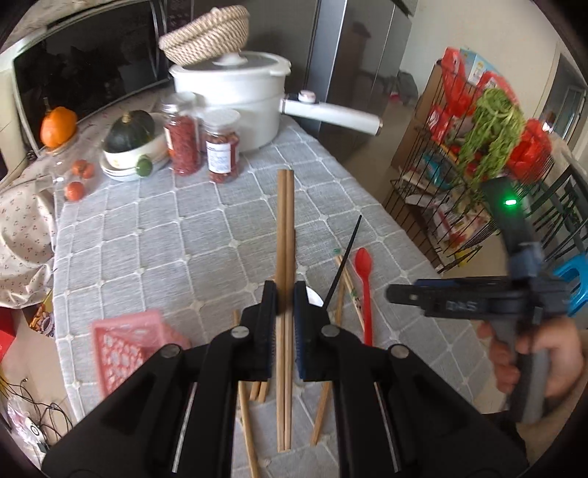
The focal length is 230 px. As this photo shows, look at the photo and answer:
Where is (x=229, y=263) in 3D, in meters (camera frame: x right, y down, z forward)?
(-0.071, 0.043, 0.292)

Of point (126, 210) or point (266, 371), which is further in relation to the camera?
point (126, 210)

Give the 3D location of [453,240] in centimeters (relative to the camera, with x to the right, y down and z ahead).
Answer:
(39.4, 2.2, 41.8)

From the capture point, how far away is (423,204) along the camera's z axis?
502mm

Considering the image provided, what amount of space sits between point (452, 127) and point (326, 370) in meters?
0.524

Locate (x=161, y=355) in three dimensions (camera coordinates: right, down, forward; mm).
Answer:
(-42, 43, 61)

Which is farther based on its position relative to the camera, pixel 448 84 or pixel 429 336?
pixel 448 84

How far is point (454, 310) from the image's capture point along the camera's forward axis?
11.1cm

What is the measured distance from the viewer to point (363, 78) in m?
0.600

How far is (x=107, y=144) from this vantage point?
0.996 feet

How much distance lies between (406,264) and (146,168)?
438 millimetres

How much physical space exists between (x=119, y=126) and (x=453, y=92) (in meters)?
0.672

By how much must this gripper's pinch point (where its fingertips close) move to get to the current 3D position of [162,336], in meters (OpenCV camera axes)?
(-0.092, 0.045, 0.010)

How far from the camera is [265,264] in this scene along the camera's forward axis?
0.298 meters

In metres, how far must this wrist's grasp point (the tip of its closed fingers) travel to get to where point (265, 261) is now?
0.172

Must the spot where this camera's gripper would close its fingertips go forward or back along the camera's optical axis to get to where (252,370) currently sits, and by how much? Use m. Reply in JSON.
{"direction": "back", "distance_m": 0.064}

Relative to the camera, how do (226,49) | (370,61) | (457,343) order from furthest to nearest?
(370,61) → (226,49) → (457,343)

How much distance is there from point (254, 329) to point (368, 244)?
0.289 meters

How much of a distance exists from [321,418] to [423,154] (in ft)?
1.926

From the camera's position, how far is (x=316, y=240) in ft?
1.081

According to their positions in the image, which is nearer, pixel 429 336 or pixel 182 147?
pixel 429 336

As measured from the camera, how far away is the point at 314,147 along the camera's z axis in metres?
0.467

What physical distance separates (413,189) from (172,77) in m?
0.704

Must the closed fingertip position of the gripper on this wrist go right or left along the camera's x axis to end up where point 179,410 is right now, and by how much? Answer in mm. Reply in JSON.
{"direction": "left", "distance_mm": 31}

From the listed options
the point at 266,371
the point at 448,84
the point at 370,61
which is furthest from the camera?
the point at 370,61

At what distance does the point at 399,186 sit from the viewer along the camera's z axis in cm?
58.5

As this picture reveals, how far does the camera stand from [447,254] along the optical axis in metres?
0.445
